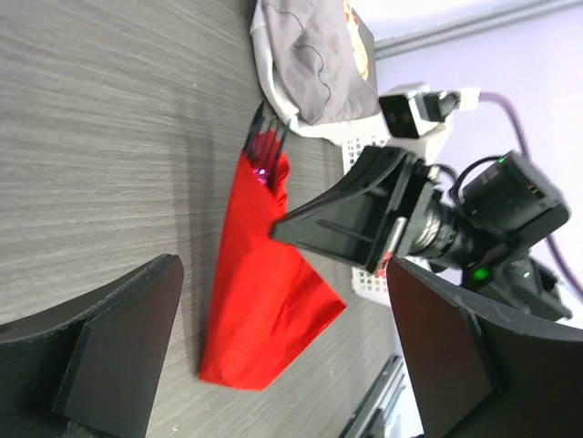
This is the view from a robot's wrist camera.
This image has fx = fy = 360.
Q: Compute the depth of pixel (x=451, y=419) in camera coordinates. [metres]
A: About 0.093 metres
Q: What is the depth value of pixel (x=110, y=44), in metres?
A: About 0.230 metres
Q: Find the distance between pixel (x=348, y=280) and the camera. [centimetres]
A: About 57.3 centimetres
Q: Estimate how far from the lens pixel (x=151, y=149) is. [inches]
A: About 10.0 inches
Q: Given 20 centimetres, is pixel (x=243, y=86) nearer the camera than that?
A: No
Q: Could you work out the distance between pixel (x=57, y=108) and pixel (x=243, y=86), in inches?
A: About 7.5 inches
